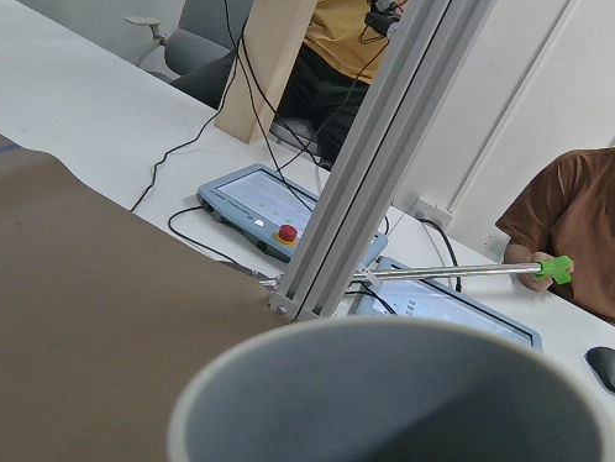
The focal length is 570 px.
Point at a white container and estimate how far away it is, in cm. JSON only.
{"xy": [351, 423], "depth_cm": 15.9}
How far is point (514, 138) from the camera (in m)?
2.333
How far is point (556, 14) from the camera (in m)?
2.142
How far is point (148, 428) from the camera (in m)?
0.426
